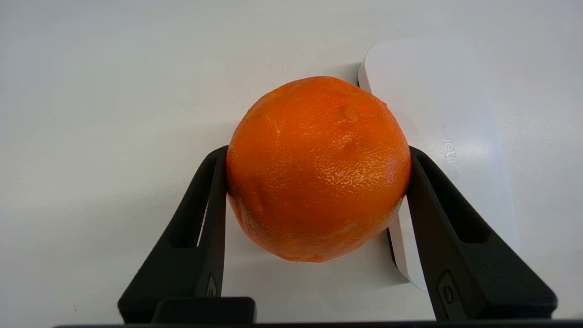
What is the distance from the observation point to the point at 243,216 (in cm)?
10.6

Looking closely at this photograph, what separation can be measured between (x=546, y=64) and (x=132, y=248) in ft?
0.92

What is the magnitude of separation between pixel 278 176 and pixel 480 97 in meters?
0.12

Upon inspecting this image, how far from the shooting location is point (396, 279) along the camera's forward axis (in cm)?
16.8

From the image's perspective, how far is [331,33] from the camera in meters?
0.18

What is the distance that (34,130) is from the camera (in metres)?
0.16

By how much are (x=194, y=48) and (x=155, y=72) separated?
26mm

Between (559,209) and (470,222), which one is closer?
(470,222)

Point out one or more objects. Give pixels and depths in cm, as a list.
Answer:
- smooth white case (437,150): 14.5 cm

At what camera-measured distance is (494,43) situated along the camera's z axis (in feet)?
0.62

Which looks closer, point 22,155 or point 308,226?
point 308,226

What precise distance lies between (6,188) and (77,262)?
54 mm

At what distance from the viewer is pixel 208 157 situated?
114 mm

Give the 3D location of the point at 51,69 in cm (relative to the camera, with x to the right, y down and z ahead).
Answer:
(-13.6, -5.5, 16.2)

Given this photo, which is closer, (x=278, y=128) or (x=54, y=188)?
(x=278, y=128)

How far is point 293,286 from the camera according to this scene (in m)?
0.16

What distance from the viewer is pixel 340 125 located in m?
0.09

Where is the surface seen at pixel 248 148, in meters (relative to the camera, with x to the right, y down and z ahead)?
(-0.016, -0.007, 0.098)
